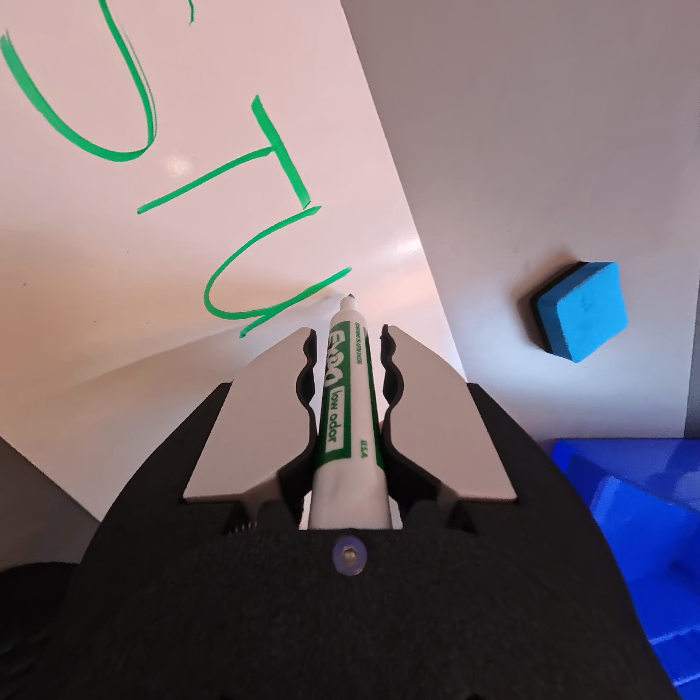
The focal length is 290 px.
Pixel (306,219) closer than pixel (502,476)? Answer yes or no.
no
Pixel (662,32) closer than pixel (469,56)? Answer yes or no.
no
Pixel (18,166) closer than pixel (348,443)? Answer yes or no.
no
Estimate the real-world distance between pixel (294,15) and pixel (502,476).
18.9 centimetres
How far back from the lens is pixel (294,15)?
12.4 centimetres
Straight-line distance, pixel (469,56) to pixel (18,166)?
20.6 centimetres
